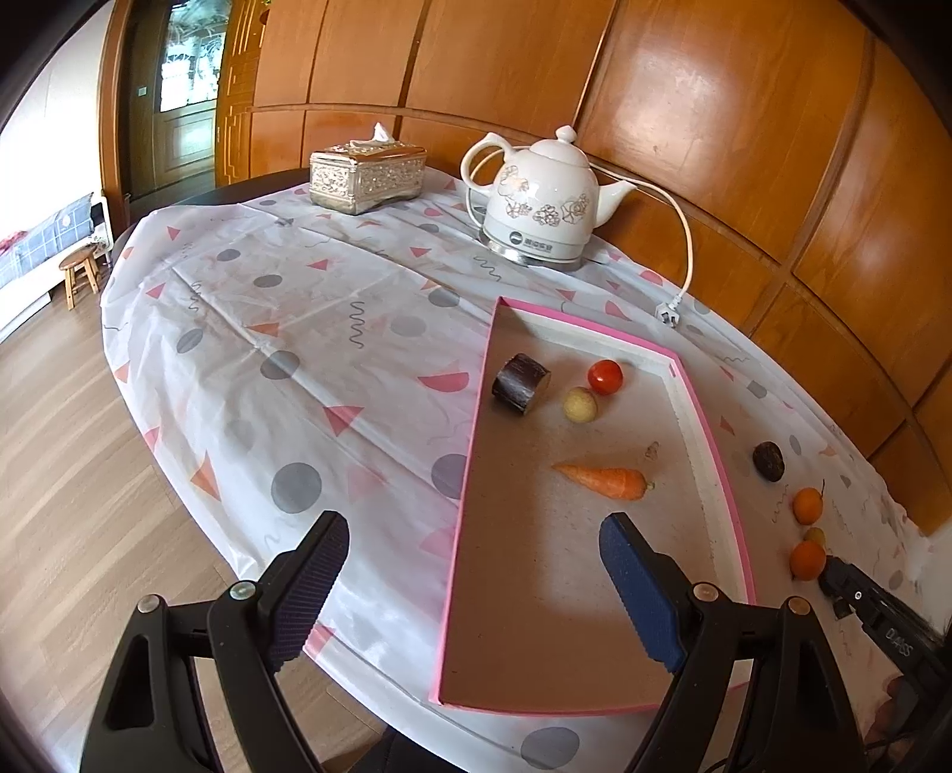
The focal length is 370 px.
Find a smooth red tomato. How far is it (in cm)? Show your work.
Location: (606, 376)
Opposite edges: (601, 359), (610, 394)
Span in pixels = sqrt((610 - 601)^2 + (394 - 359)^2) = 36 px
Actual span: about 2.9 cm
Distance from the camera = focal length * actual span / span in pixels = 370 * 2.9 / 36 = 29.8 cm
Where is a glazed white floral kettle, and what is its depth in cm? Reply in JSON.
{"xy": [539, 206], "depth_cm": 38.1}
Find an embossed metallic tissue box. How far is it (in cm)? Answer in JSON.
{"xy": [368, 173], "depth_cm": 42.8}
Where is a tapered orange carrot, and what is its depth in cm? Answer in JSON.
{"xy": [604, 480], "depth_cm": 21.0}
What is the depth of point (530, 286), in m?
0.385
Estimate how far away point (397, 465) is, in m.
0.203
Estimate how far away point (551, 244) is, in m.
0.416
